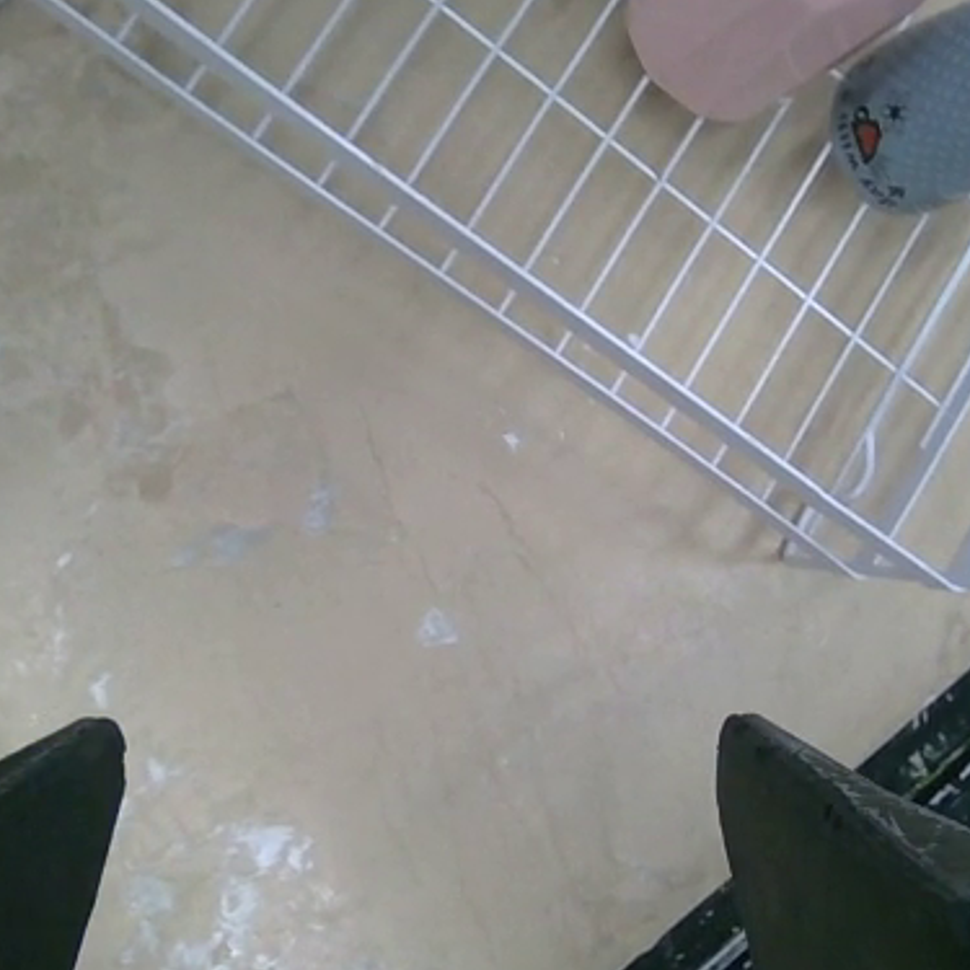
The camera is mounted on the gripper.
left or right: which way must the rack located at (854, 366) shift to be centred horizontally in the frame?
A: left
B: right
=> A
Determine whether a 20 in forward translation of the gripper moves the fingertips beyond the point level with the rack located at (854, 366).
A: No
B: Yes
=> B
